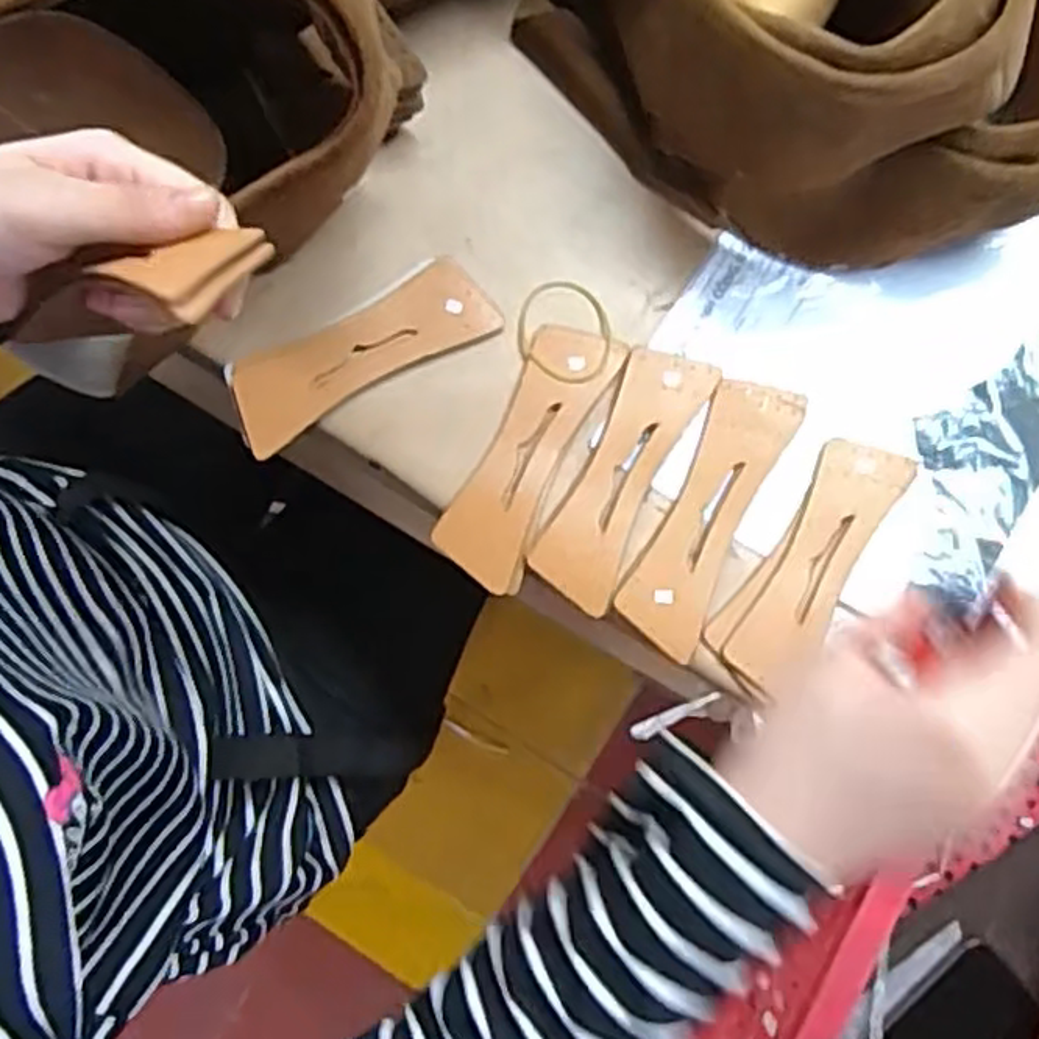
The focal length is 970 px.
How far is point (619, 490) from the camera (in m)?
0.450
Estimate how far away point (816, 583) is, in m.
0.441
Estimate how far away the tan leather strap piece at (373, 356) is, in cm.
46.1
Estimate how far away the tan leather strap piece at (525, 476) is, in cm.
45.7
